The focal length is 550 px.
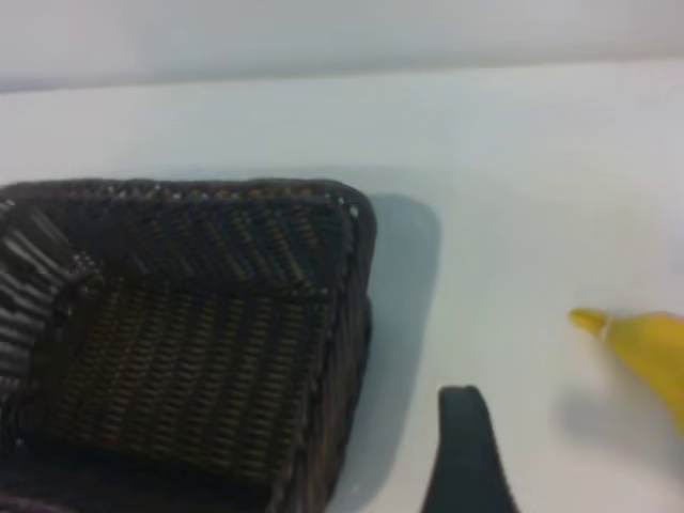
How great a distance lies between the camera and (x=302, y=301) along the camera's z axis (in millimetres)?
369

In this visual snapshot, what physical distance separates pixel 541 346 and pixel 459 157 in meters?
0.16

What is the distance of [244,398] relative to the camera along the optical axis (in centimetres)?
34.2

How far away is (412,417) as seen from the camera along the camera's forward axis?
32.0 centimetres

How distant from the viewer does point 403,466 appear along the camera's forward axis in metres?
0.31

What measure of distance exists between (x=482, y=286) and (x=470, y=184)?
83 millimetres

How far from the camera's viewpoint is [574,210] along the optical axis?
1.189 feet

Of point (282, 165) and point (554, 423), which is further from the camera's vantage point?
point (282, 165)

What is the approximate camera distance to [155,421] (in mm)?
349

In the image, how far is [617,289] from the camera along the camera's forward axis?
32.6 centimetres

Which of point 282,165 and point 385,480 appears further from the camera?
point 282,165

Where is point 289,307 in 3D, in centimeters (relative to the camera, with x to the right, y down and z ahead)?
(-3.8, 4.2, 37.0)

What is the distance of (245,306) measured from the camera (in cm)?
38.0

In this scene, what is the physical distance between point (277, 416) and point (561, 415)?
161 millimetres

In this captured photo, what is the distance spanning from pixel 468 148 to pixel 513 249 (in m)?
0.10

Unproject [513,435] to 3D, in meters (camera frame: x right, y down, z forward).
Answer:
(0.091, 0.104, 0.299)

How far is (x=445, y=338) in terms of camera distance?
1.119 ft

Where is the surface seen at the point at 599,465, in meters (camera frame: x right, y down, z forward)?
(0.127, 0.111, 0.279)

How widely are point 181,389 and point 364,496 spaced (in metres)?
0.14

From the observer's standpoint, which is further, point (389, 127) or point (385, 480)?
point (389, 127)

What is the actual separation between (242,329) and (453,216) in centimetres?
16.5
